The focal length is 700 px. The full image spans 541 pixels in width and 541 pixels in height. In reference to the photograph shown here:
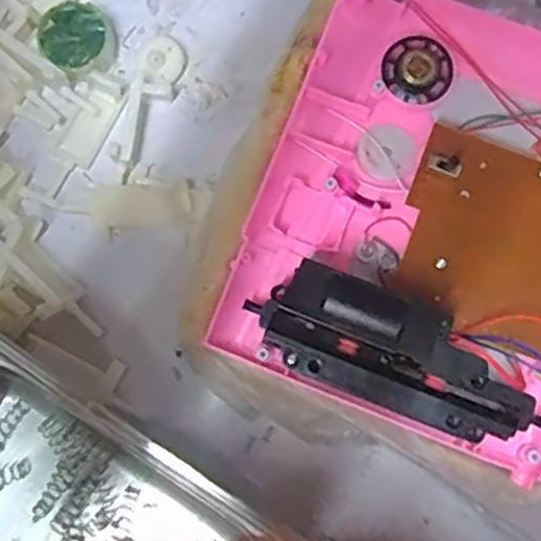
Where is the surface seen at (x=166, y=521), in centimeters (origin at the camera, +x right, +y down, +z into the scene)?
(-4.1, 9.9, 28.5)

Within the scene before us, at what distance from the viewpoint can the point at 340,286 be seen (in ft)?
0.777

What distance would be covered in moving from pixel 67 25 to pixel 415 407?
218mm

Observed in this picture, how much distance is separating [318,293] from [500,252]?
0.079 metres

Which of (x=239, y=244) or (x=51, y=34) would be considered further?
(x=51, y=34)

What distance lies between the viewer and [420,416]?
249mm

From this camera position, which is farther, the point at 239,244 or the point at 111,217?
the point at 111,217

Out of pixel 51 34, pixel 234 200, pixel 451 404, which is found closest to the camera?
pixel 451 404

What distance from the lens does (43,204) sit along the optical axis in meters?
0.310

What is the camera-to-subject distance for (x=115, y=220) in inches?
12.17

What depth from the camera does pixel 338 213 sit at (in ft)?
0.915

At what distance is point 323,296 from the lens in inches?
9.33

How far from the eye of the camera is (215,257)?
27.2 centimetres

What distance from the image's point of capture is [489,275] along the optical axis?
267mm

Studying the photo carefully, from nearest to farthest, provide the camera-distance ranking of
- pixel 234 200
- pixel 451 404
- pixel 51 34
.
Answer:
pixel 451 404, pixel 234 200, pixel 51 34

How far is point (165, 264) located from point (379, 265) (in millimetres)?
95

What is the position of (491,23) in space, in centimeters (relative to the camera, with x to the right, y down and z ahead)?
(8.9, -9.9, 28.0)

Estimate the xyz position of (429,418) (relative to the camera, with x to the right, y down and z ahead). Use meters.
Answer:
(0.055, 0.050, 0.248)

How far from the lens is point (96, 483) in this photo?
289 mm

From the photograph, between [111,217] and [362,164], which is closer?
[362,164]

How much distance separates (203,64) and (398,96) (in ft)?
0.314

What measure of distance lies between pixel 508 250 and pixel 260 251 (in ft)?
0.308

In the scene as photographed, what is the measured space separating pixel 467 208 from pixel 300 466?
0.412 ft
